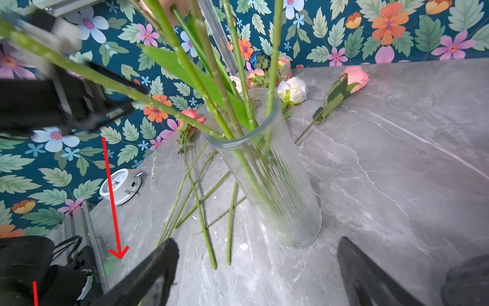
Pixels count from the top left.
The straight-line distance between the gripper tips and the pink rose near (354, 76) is 16.0 in.
